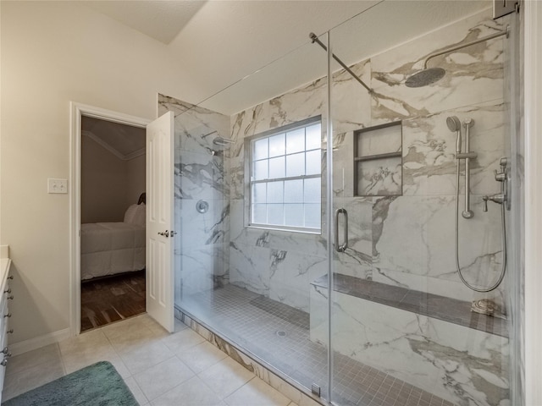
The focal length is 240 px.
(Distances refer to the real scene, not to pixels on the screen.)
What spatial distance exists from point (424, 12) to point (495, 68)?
636 mm

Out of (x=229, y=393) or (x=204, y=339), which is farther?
(x=204, y=339)

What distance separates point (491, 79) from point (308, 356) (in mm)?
2257

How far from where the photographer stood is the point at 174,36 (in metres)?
2.53

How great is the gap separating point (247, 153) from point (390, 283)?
2129 mm

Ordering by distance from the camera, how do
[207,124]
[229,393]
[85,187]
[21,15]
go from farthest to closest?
[85,187], [207,124], [21,15], [229,393]

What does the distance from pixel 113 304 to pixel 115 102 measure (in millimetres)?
2168

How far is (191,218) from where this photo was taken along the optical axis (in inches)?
110

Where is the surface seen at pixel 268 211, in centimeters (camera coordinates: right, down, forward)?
(-3, 11, 294)

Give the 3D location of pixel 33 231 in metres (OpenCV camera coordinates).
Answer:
(-1.90, 0.23, 1.93)

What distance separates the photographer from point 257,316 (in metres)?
2.34

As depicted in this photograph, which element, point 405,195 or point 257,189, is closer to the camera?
point 405,195

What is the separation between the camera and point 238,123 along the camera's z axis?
3.12 metres

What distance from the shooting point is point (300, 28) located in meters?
2.06

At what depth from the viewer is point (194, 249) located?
9.28 feet

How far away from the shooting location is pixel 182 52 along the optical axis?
265 cm

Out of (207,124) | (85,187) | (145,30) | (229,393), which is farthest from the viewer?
(85,187)

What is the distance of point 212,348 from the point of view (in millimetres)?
1945

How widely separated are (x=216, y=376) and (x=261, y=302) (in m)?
1.07

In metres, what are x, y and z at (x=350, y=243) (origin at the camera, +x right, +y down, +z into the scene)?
(0.72, 0.36, 2.17)

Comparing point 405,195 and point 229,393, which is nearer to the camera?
point 229,393

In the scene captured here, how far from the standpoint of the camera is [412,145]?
1909mm

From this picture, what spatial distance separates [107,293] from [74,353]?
4.21 ft
